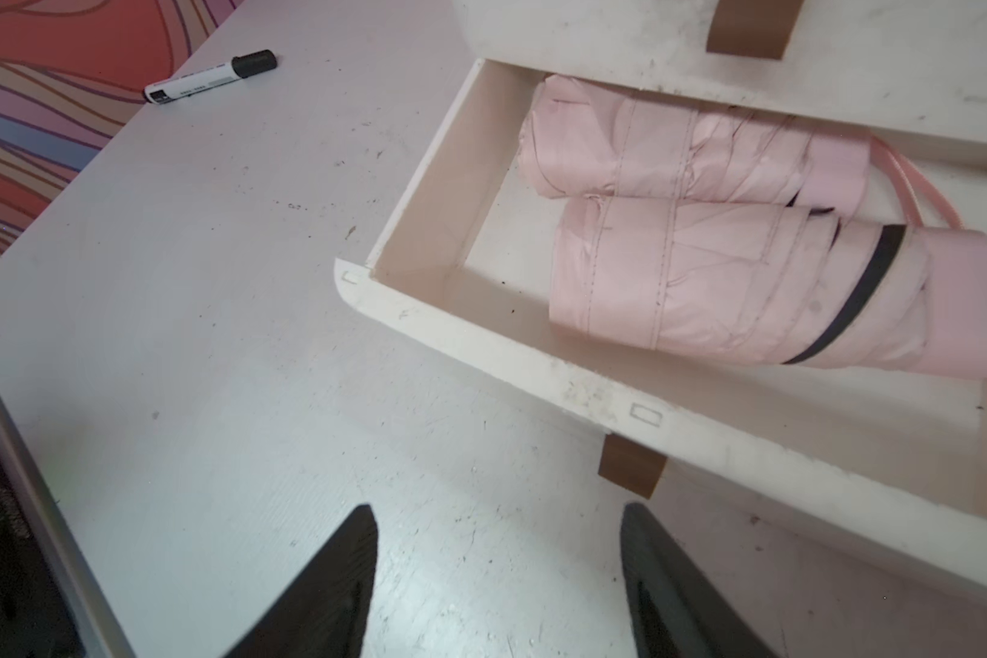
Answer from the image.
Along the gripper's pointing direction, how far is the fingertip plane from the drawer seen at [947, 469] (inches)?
Something like 2.1 inches.
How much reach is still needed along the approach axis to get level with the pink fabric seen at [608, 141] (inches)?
5.5 inches.
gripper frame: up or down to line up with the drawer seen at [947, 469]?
Move down.
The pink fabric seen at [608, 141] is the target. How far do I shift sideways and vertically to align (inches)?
1.9 inches right and 2.4 inches up.
